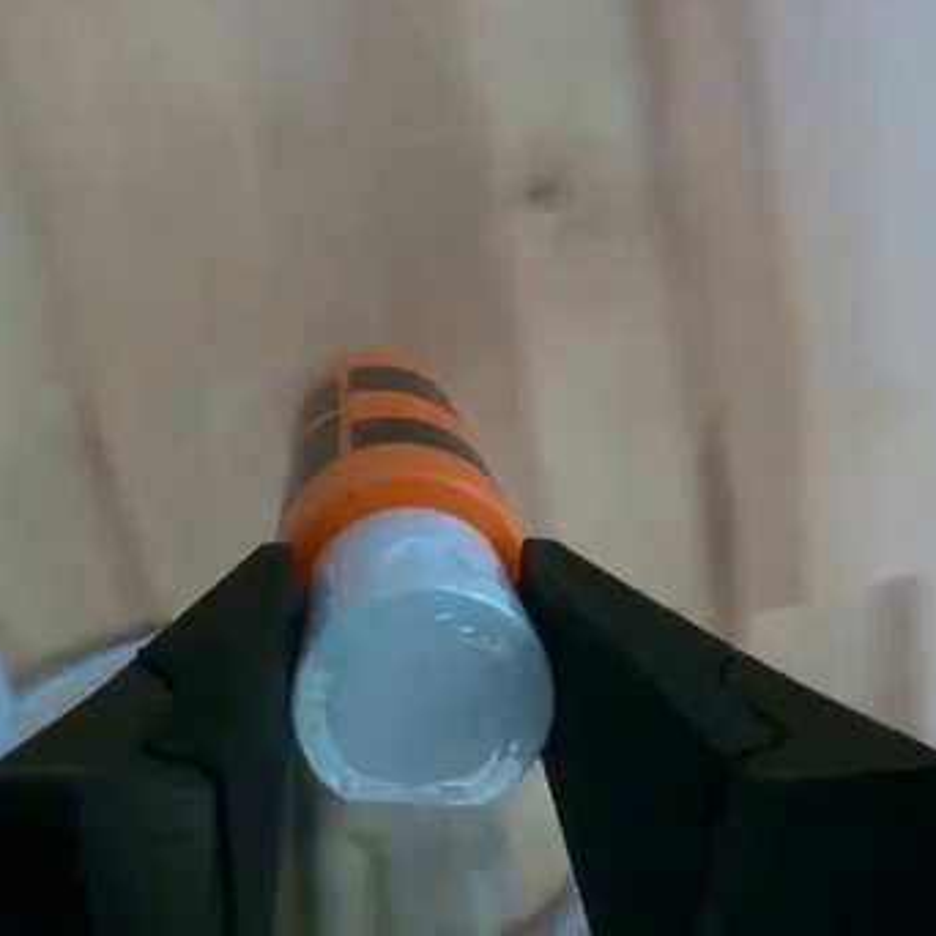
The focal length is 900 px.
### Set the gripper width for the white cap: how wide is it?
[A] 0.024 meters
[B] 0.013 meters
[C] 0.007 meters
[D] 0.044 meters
A

